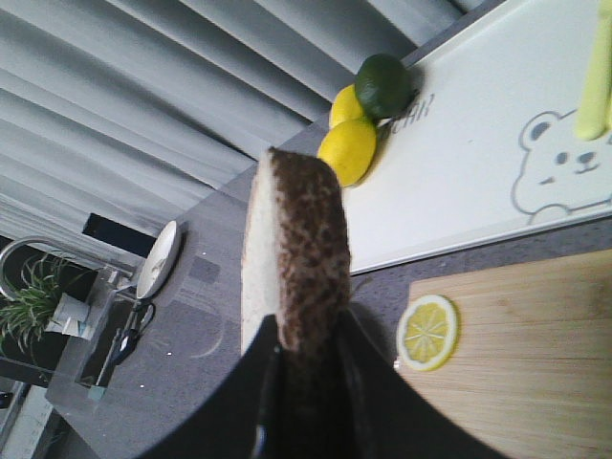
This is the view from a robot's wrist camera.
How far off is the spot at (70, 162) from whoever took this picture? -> 125.1 cm
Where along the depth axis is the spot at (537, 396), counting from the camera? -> 26.8 cm
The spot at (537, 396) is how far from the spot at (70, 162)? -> 125.9 cm
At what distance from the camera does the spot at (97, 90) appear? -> 90.0 cm
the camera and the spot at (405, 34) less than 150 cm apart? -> yes
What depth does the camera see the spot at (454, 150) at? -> 45.0 cm
